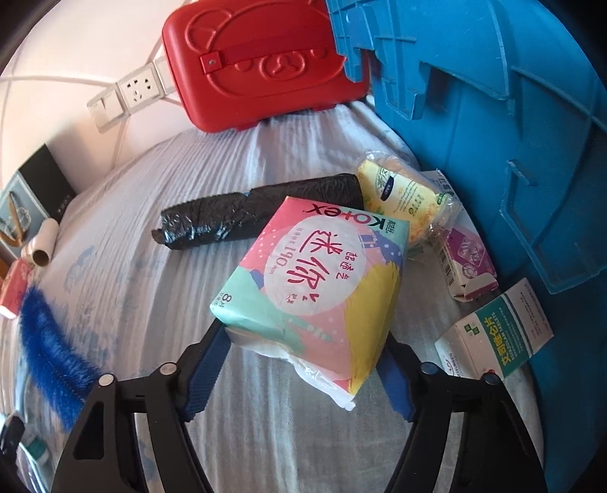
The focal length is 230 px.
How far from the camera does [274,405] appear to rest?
0.10 m

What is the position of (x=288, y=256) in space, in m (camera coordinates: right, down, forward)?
(-0.004, -0.001, 0.094)

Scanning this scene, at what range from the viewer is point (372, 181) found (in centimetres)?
15.3

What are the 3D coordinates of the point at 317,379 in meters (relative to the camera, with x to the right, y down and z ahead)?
(0.006, 0.042, 0.074)

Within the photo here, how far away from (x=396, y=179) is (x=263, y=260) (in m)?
0.10

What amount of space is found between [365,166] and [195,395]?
17.0 centimetres

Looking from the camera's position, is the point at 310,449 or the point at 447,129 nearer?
the point at 310,449

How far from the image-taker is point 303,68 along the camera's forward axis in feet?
0.80

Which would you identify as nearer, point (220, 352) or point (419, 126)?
point (220, 352)

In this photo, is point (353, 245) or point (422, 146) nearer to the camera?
point (353, 245)

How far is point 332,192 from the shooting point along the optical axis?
0.15m

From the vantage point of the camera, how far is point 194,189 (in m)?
0.23

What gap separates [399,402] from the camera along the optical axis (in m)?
0.06

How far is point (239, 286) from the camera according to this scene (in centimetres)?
9.1

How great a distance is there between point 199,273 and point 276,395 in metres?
0.10

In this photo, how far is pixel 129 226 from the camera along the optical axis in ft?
0.72

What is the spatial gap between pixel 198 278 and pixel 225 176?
128mm

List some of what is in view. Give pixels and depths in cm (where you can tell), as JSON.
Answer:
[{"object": "purple-and-white box", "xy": [466, 261], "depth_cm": 11.3}, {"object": "black wrapped roll", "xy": [246, 216], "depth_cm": 14.9}, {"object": "blue crate", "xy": [493, 132]}, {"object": "yellow packet", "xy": [399, 194], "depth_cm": 13.7}, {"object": "Kotex pack", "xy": [315, 280], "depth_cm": 8.6}, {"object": "green-and-white box", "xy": [497, 333]}]
